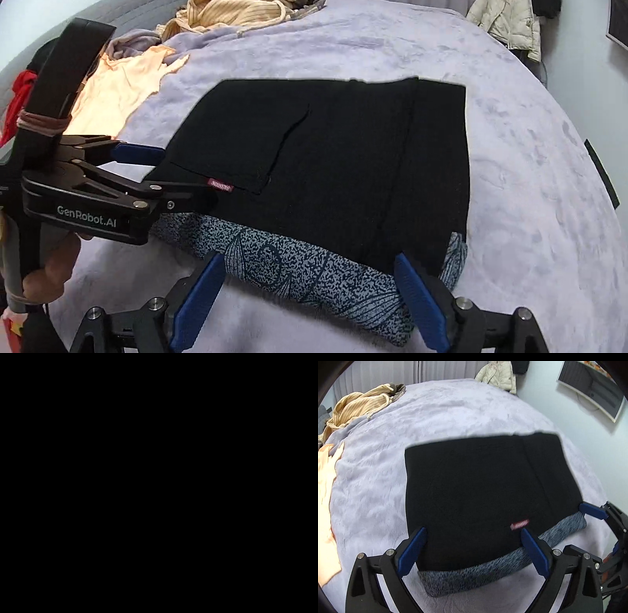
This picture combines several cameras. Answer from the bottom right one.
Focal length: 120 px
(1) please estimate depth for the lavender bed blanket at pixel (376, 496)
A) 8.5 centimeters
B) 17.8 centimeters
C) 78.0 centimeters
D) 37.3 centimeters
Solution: B
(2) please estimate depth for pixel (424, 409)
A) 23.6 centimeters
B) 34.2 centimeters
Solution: B
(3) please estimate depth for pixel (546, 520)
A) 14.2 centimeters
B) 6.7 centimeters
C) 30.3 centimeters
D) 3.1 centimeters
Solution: A
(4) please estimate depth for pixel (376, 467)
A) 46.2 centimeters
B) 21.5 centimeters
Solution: B
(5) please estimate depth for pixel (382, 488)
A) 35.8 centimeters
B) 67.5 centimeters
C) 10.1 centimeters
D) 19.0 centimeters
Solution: D
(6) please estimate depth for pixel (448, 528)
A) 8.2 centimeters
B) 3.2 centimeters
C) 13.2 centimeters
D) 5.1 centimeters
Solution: C
